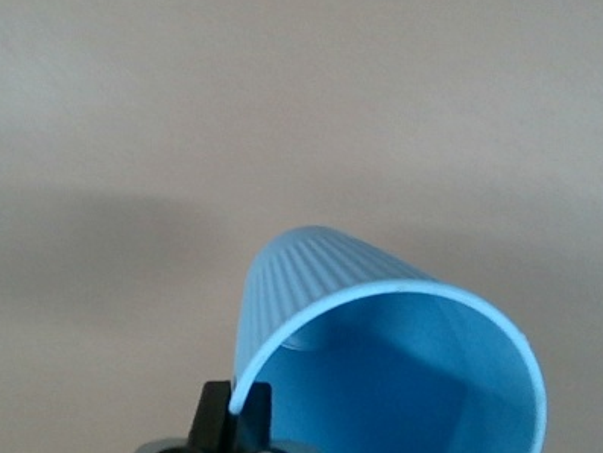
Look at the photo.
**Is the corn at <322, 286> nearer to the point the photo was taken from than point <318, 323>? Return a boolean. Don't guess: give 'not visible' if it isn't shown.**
not visible

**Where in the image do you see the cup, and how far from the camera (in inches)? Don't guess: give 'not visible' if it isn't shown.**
<388, 379>, 9.0 inches

